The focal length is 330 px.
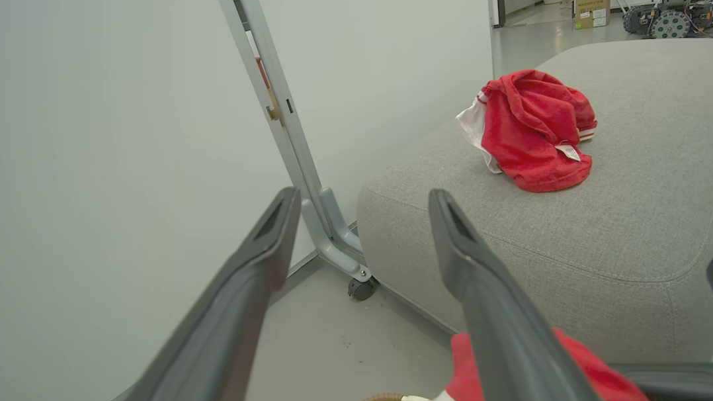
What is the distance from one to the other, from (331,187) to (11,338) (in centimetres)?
71.5

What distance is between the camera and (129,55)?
1.832 feet

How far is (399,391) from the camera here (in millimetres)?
637

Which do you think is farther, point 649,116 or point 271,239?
point 649,116

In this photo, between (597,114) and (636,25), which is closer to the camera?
(597,114)

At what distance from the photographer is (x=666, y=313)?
13.11 inches

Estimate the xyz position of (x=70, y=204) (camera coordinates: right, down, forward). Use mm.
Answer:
(-508, 8, 555)

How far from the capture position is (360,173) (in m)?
0.988

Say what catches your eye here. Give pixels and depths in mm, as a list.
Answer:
- seat [659,204]: 391 mm

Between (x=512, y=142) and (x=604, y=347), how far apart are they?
27.5 centimetres

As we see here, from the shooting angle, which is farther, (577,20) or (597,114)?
(577,20)

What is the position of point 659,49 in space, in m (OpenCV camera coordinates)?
(0.811, -0.403, 0.814)

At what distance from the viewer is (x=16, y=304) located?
535mm

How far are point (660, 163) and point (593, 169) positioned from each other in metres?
0.091

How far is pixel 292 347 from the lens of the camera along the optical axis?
0.780 m

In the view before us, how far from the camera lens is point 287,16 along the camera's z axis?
72.8cm

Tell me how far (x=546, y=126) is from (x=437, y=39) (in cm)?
77.2

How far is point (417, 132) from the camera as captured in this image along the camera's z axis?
1115mm
